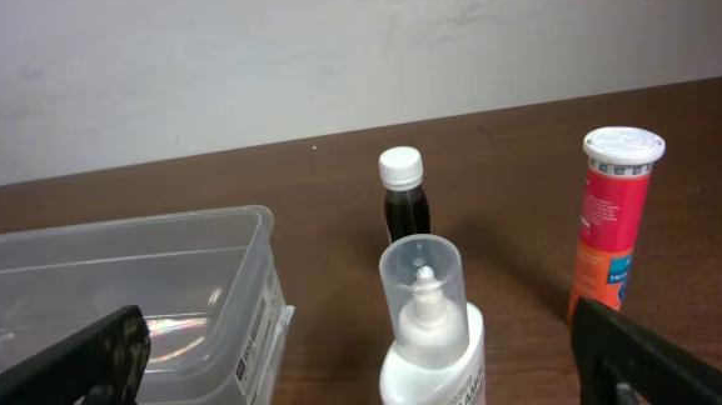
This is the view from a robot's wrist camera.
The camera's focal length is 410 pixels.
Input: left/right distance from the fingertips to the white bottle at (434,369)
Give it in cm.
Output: 3.7 to the right
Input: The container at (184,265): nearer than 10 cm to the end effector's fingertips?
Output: nope
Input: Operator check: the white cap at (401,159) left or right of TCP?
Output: right
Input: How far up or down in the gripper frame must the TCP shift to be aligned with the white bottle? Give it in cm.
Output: 6.7 down
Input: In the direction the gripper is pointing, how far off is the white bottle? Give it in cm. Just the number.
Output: 4.5
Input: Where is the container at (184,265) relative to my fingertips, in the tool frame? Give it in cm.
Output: 12.7 to the left, then 12.5 down, then 19.0 forward
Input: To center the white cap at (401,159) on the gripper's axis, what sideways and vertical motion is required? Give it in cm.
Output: 4.0 to the right, then 3.5 down
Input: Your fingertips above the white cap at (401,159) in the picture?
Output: nope
